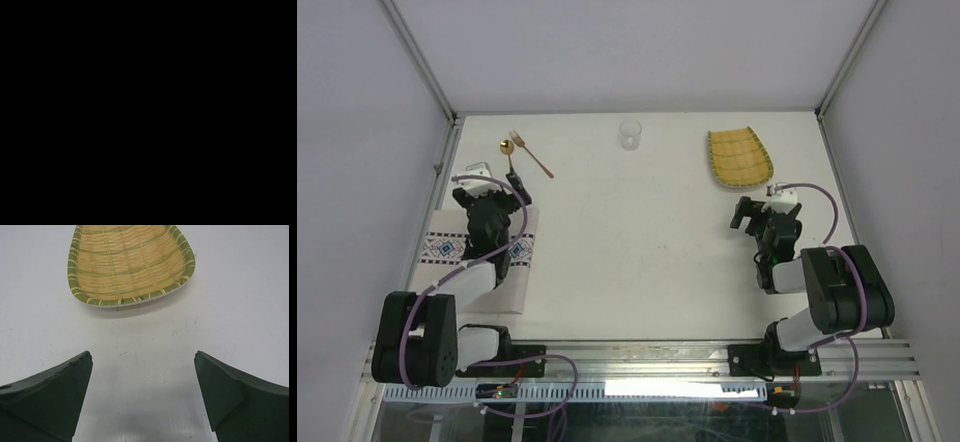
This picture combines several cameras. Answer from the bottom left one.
**Question:** From the tips of the fingers, how far is it to the tray at (131, 263)?
A: 28.2 centimeters B: 17.5 centimeters
**Answer:** B

